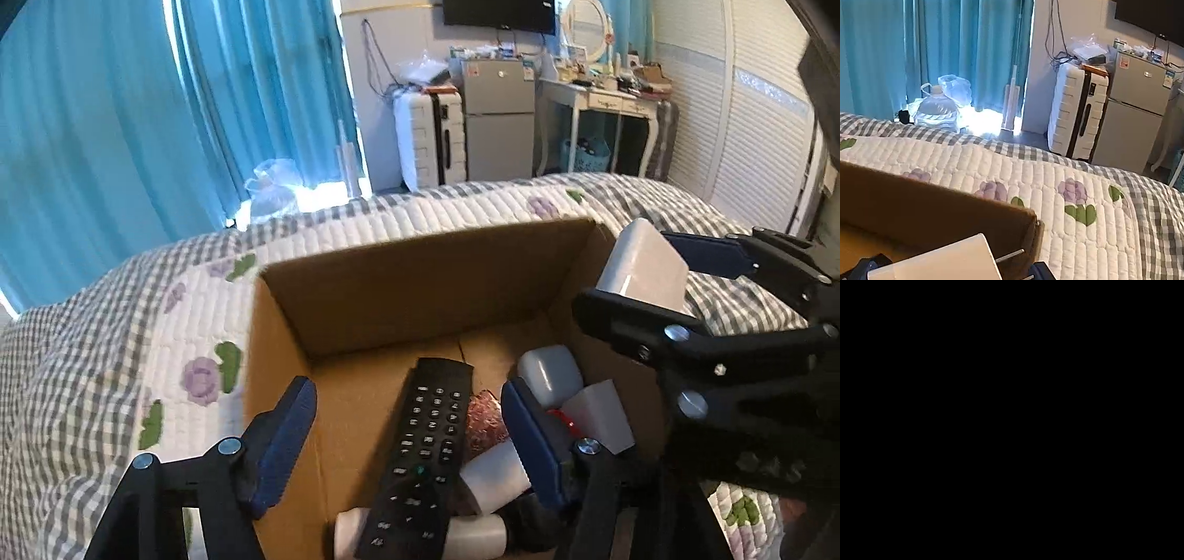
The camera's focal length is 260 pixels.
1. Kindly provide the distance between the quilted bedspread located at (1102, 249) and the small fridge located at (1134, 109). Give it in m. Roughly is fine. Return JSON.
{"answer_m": 1.4}
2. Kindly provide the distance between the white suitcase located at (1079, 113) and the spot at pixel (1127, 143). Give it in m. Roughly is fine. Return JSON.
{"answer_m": 0.4}
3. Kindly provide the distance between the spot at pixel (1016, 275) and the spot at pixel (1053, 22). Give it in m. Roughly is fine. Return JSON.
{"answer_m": 1.8}
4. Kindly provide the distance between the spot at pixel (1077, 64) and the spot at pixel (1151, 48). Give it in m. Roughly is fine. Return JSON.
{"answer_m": 0.7}
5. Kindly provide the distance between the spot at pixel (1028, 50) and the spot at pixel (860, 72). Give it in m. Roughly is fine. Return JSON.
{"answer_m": 1.2}
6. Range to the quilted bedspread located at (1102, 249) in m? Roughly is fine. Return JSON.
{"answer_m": 0.3}
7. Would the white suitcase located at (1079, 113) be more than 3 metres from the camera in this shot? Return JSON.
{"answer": false}
